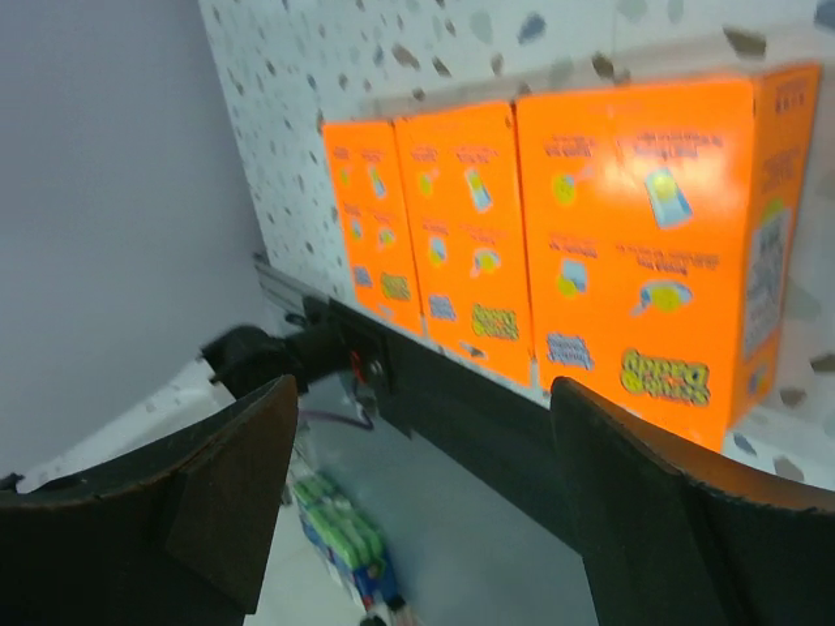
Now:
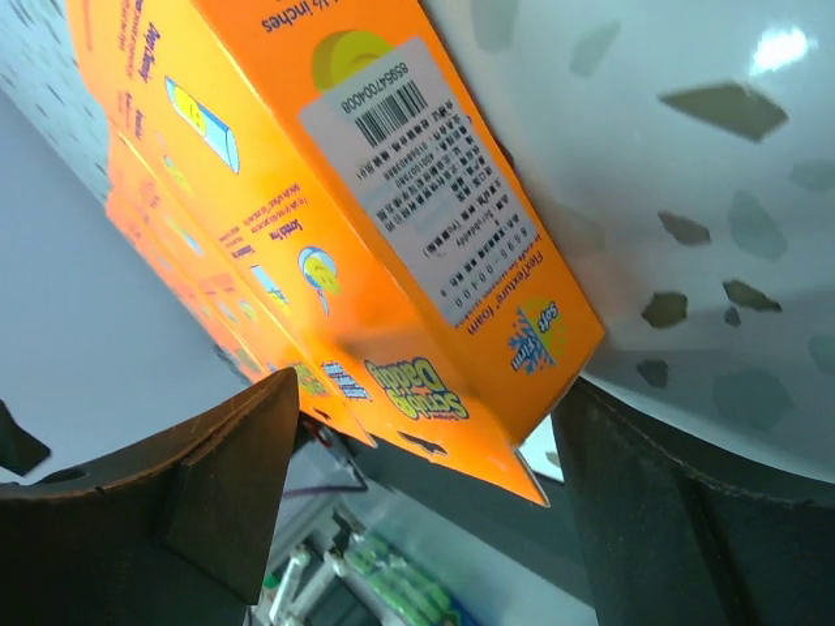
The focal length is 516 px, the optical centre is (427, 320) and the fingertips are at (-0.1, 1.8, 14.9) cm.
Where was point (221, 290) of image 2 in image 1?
[463, 236]
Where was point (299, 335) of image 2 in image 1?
[554, 309]
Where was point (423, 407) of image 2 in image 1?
[658, 390]
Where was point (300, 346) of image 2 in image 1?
[538, 311]
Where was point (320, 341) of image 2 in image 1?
[583, 321]
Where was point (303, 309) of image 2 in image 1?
[599, 303]
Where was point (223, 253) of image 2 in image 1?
[528, 229]
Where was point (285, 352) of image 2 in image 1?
[497, 299]
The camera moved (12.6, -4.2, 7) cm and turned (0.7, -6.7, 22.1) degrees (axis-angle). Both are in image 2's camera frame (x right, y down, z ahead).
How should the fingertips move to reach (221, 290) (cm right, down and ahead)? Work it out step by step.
In image 1: (463, 236)
Lens distortion: small
Corrected for the turn = (463, 236) rotated by (-0.7, 6.7, -22.1) degrees = (489, 222)
Shift in x = 489 - 221 = 268 px
Pixels from centre = 489 - 427 = 62 px
Depth = (focal length * move right - pixels from centre * move ahead) / shift = (516 * 12.6 - 62 * 7) / 268 = (6501.6 - 434) / 268 = 6067.6 / 268 = 22.6 cm
Right of the camera = (x - centre x) * depth / focal length = (221 - 427) * 22.6 / 516 = -9.0 cm
Down from the camera = (y - centre y) * depth / focal length = (290 - 320) * 22.6 / 516 = -1.3 cm
From the fingertips = (right, down, depth) - fingertips = (-9.0, -1.3, 22.6) - (-0.1, 1.8, 14.9) = (-8.9, -3.1, 7.7) cm
Is that point where the fingertips would close? no
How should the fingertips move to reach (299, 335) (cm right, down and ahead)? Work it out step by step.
In image 1: (554, 309)
Lens distortion: small
Corrected for the turn = (554, 309) rotated by (-0.7, 6.7, -22.1) degrees = (606, 255)
Shift in x = 606 - 299 = 307 px
Pixels from centre = 606 - 427 = 179 px
Depth = (focal length * move right - pixels from centre * move ahead) / shift = (516 * 12.6 - 179 * 7) / 307 = (6501.6 - 1253) / 307 = 5248.6 / 307 = 17.1 cm
Right of the camera = (x - centre x) * depth / focal length = (299 - 427) * 17.1 / 516 = -4.2 cm
Down from the camera = (y - centre y) * depth / focal length = (335 - 320) * 17.1 / 516 = 0.5 cm
From the fingertips = (right, down, depth) - fingertips = (-4.2, 0.5, 17.1) - (-0.1, 1.8, 14.9) = (-4.1, -1.3, 2.2) cm
Is that point where the fingertips would close? no
